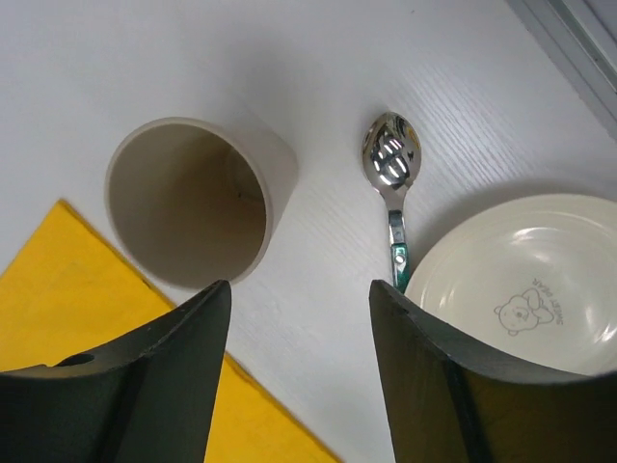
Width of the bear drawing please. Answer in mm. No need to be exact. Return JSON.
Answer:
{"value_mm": 34}
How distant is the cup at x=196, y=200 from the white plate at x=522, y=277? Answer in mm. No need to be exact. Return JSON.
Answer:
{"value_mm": 251}
